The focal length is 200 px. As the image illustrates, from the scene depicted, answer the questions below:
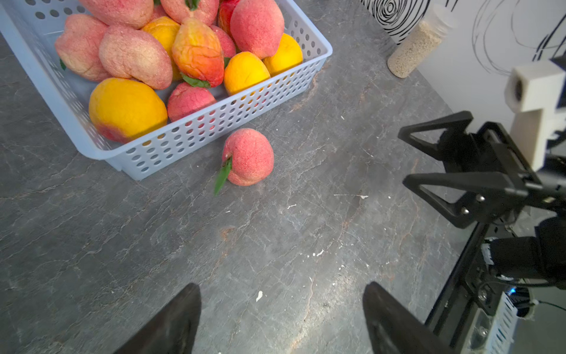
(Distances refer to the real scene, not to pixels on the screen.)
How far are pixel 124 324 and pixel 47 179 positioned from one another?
170mm

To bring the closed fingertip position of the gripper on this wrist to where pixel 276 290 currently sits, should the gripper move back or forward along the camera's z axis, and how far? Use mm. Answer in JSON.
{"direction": "forward", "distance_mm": 155}

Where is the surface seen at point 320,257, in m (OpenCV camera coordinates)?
(0.056, 0.104, 0.281)

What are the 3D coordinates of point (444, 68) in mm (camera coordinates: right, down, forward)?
(446, -281, 540)

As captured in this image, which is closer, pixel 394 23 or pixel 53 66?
pixel 53 66

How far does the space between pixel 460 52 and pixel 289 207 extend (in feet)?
1.971

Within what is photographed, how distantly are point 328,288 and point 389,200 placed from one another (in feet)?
0.609

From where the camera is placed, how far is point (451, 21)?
398 mm

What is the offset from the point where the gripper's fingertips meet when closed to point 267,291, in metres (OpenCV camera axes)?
(-0.017, 0.081, 0.151)

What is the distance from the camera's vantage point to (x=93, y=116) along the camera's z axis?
20.5 centimetres

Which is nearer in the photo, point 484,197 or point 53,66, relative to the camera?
point 484,197

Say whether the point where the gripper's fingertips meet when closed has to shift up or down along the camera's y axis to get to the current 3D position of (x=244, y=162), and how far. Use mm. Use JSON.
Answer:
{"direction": "up", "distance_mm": 67}

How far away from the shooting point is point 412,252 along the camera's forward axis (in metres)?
0.333

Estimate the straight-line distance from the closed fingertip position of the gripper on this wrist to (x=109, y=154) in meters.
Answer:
0.179

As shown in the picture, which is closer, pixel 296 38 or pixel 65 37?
pixel 65 37

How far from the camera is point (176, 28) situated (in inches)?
10.17

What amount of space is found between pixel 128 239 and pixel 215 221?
0.308ft

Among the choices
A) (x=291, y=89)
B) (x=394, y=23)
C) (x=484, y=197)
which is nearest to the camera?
(x=484, y=197)

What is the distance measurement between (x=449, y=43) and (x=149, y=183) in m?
0.738

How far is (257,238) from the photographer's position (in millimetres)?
264

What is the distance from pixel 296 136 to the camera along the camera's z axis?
0.340 meters

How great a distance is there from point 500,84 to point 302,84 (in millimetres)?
513

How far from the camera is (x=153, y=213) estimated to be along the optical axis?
237 millimetres

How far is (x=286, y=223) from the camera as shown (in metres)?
0.283

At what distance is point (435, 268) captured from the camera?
0.337 meters

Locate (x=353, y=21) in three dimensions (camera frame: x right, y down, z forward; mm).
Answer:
(190, -385, 520)

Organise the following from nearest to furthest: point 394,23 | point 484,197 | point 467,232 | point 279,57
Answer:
1. point 484,197
2. point 279,57
3. point 467,232
4. point 394,23
